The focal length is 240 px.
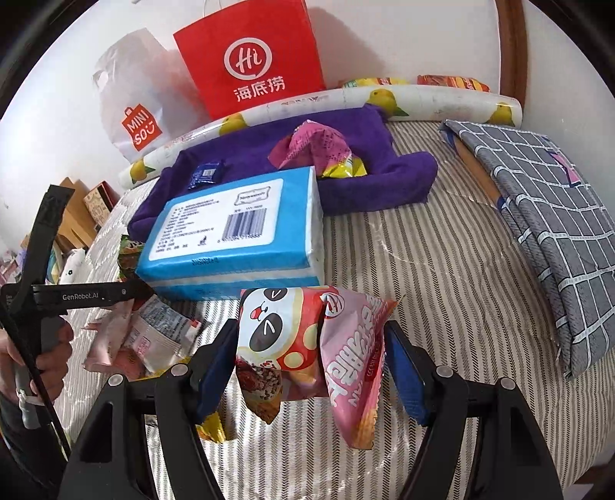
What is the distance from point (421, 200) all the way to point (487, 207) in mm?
78

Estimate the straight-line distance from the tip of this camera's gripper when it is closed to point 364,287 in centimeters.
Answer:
6.2

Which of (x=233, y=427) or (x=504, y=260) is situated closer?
(x=233, y=427)

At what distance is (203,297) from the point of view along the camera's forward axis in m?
0.191

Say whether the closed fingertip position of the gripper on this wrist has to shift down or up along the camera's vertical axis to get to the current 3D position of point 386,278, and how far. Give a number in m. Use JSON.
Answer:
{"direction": "up", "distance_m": 0.024}

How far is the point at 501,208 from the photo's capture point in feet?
0.591

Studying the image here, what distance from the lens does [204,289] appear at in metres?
0.176

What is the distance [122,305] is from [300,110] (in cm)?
35.3

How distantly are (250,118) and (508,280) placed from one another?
1.326 ft

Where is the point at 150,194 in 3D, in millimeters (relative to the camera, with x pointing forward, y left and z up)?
(284, 241, 100)

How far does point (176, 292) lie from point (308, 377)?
0.156 m

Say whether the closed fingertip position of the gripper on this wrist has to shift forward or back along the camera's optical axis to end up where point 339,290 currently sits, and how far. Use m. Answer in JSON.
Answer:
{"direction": "back", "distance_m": 0.034}

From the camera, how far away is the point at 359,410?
7.3 cm

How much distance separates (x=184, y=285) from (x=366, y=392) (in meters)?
0.159

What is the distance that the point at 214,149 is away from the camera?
1.159 ft

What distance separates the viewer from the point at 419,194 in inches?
7.86

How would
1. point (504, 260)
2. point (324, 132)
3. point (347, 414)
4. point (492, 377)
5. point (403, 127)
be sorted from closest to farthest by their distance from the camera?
point (347, 414) → point (492, 377) → point (504, 260) → point (324, 132) → point (403, 127)

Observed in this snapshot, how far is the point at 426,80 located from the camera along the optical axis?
0.343 metres

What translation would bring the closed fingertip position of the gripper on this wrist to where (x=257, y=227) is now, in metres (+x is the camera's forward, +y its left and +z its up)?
(0.019, 0.036, 0.058)

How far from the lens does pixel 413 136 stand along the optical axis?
0.299 meters

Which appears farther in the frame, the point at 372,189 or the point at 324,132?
the point at 324,132

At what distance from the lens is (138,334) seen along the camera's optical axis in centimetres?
14.9

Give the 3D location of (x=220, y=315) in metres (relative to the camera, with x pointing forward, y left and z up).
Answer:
(0.184, 0.077, -0.045)

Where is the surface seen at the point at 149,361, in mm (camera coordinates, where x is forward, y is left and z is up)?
(146, 131, -81)

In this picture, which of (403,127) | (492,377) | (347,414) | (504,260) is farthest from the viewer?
(403,127)

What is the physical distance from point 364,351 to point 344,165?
195mm

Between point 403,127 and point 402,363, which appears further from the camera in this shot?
point 403,127
